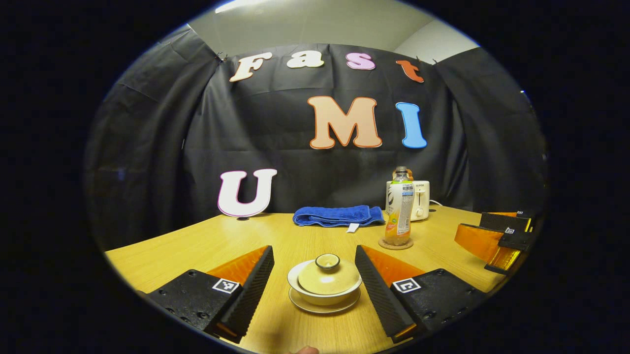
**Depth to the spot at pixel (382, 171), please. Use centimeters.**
72.7 cm

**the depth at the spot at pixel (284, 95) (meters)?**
0.765 m

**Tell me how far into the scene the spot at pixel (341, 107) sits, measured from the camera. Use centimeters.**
72.9 cm

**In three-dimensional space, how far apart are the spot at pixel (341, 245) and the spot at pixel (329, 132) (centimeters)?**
59.2 cm

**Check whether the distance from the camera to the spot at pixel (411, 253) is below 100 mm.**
No

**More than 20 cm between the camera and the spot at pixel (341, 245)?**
Yes

